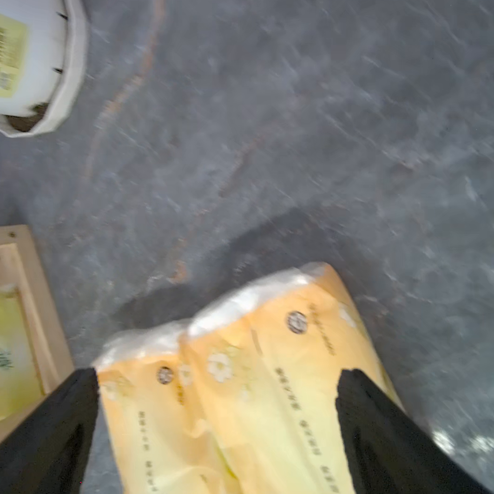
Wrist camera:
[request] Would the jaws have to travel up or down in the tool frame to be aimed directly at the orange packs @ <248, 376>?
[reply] down
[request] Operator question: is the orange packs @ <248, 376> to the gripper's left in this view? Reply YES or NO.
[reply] NO
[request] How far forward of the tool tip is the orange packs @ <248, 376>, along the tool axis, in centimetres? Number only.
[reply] 5.7
